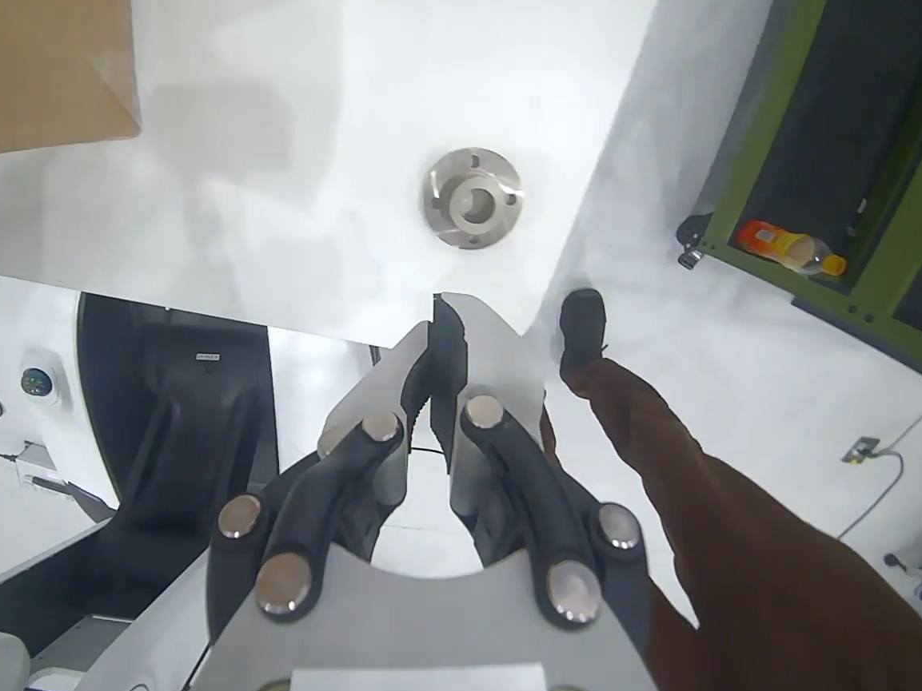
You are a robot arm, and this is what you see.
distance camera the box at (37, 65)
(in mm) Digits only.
133
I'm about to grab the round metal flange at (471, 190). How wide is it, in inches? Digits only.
2.2
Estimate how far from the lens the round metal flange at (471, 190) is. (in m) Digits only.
0.204
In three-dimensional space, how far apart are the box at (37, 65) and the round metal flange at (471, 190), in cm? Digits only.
18.7
